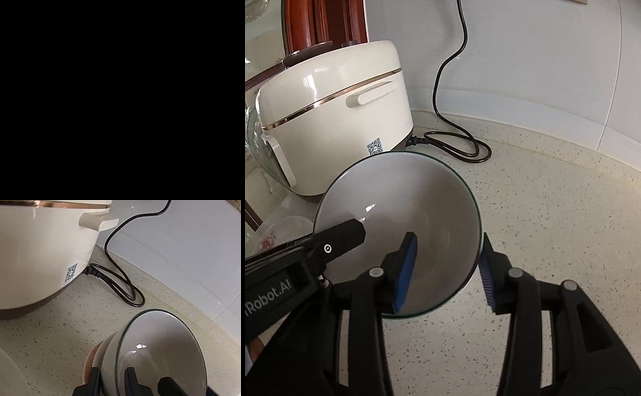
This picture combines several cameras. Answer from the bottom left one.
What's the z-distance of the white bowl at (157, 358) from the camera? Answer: about 15.5 cm
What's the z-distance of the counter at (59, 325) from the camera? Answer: about 22.3 cm
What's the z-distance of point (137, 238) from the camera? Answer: about 37.2 cm
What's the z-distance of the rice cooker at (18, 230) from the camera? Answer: about 11.9 cm
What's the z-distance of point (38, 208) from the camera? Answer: about 11.9 cm
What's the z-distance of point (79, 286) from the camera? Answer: about 30.8 cm
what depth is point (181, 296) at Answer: about 40.8 cm
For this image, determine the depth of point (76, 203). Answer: about 14.7 cm
